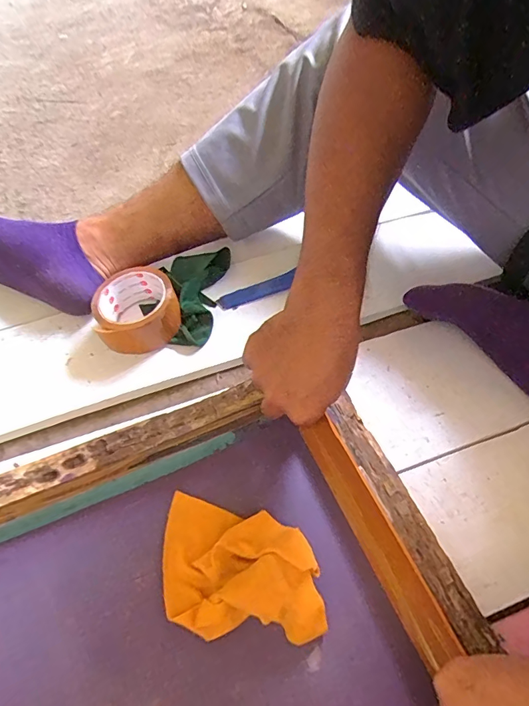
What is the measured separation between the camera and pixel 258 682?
1.128 feet

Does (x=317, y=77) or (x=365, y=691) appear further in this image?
(x=317, y=77)

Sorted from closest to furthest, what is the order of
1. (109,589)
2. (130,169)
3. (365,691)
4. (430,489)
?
(365,691) < (109,589) < (430,489) < (130,169)

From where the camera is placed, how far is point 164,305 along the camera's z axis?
50.5 cm

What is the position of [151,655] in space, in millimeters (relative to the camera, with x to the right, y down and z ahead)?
(-91, 242, 352)

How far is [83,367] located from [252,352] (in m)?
0.24

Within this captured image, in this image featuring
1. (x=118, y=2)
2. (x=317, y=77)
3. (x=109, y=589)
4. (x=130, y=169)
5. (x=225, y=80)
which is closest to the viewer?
(x=109, y=589)

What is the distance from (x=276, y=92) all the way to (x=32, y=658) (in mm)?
599

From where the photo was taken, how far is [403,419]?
18.36 inches

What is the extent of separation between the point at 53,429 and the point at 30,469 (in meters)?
0.09

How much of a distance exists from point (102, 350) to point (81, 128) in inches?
20.48

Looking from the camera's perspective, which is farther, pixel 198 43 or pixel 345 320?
pixel 198 43

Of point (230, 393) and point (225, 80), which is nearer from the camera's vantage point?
point (230, 393)

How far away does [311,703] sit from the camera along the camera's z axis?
33.3 centimetres

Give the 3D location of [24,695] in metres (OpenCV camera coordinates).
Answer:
(-0.185, 0.264, 0.338)

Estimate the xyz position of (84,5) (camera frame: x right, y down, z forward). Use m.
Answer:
(-0.480, -0.927, 1.172)

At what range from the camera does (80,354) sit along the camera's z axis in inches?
20.48

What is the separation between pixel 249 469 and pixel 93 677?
0.20 meters

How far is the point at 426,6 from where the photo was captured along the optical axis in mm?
295

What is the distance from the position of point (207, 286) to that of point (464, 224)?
0.31m

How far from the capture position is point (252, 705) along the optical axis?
13.20 inches

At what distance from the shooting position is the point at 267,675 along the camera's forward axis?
1.135 ft

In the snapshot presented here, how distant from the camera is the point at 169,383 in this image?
0.51 metres
